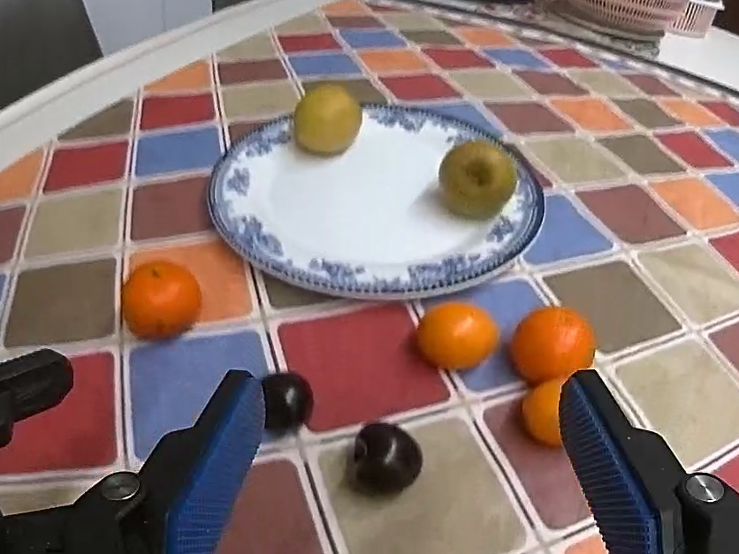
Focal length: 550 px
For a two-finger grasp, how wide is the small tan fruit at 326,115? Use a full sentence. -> The physical width of the small tan fruit at 326,115 comes out to 48 millimeters.
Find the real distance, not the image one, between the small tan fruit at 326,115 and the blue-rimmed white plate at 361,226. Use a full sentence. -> A straight line from the small tan fruit at 326,115 to the blue-rimmed white plate at 361,226 would be 90 millimeters long.
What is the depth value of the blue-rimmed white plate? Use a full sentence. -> The camera sees the blue-rimmed white plate at a depth of 328 millimeters.
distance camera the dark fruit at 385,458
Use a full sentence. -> From the viewpoint of this photo, the dark fruit at 385,458 is 189 millimeters away.
